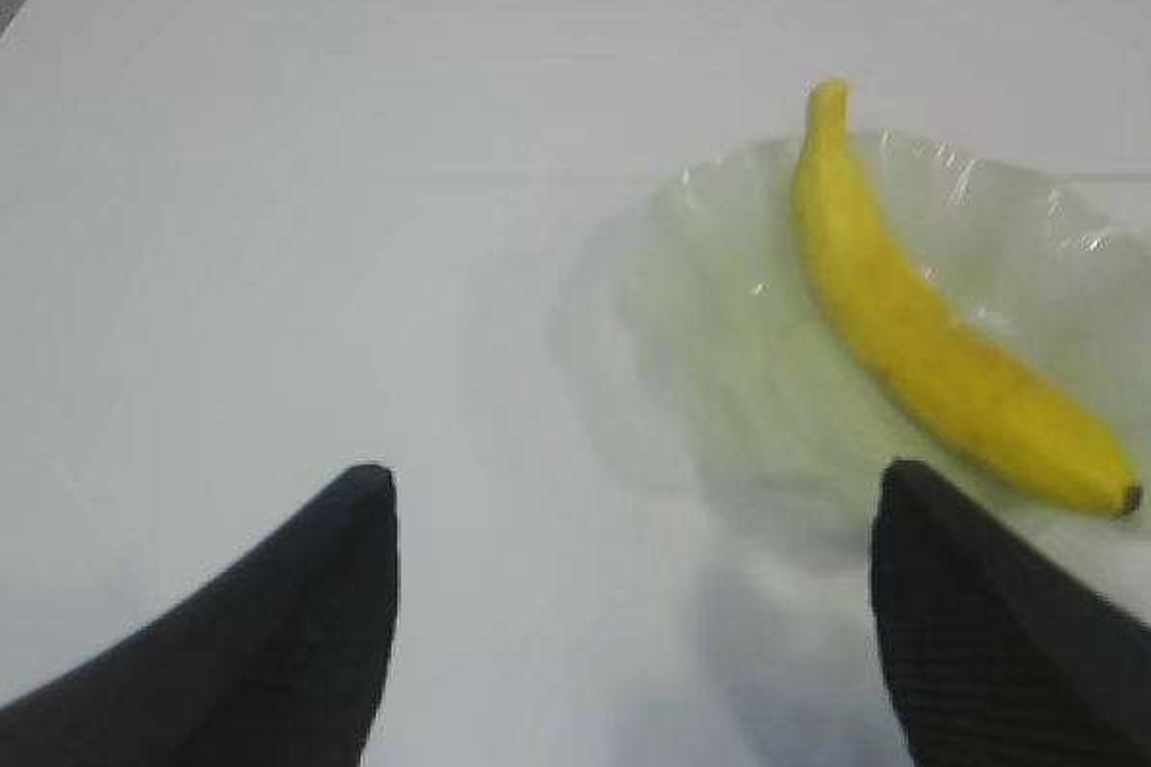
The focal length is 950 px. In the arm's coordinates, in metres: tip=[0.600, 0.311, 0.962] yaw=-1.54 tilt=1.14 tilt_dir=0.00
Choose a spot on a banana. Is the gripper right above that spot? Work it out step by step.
Banana: at (984, 403)
Where the gripper would land: below the picture
Offset right in the picture ≈ 0.142 m
Offset up in the picture ≈ 0.149 m
Picture right, in the arm's axes = (cos(yaw), sin(yaw)) = (cos(-1.54), sin(-1.54)) = (0.031, -1.000)
Picture up, in the arm's axes = (-sin(yaw), cos(yaw)) = (1.000, 0.031)
Move = offset right * picture right + offset up * picture up = 0.142 * (0.031, -1.000) + 0.149 * (1.000, 0.031) = (0.153, -0.137) m
New position = tip + move = (0.600, 0.311) + (0.153, -0.137) = (0.753, 0.174) m
Length of the move = sqrt(0.153^2 + (-0.137)^2) = 0.205 m
Lined up (within 0.02 m)? 0.205 >= 0.02, so no
